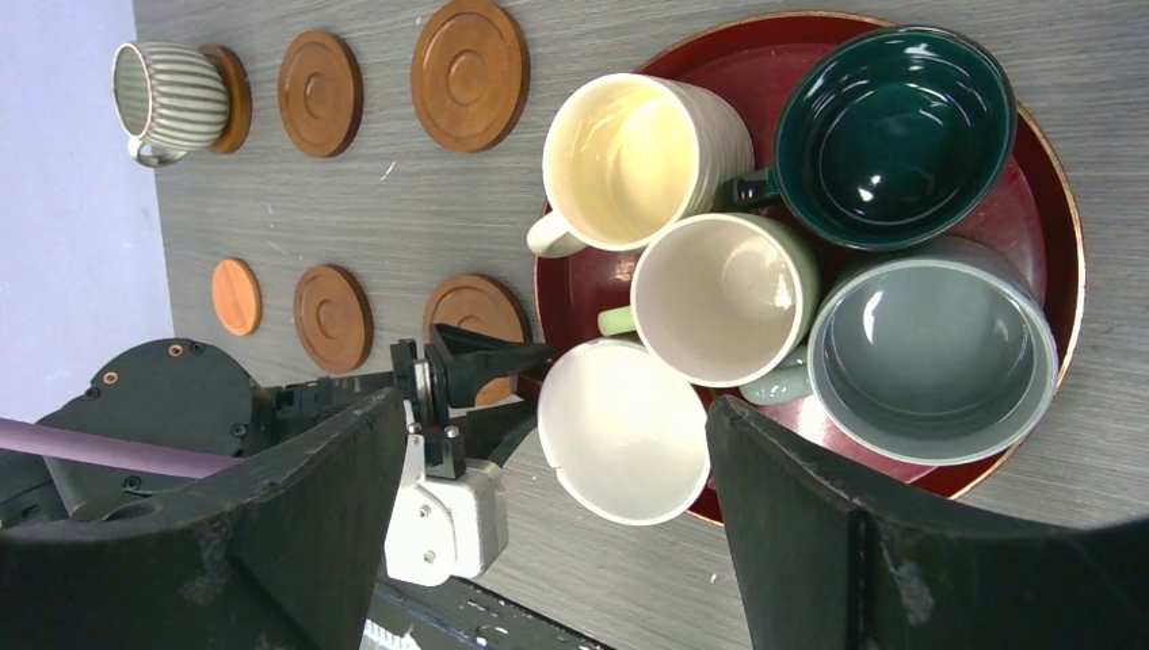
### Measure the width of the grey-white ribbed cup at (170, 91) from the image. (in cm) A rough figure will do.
Close to 11 centimetres.

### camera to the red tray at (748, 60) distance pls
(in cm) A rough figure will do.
Around 34 centimetres.

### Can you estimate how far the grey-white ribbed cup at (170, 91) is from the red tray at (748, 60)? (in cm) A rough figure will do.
~52 centimetres

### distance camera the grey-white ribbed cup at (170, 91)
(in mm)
I'd estimate 544 millimetres.

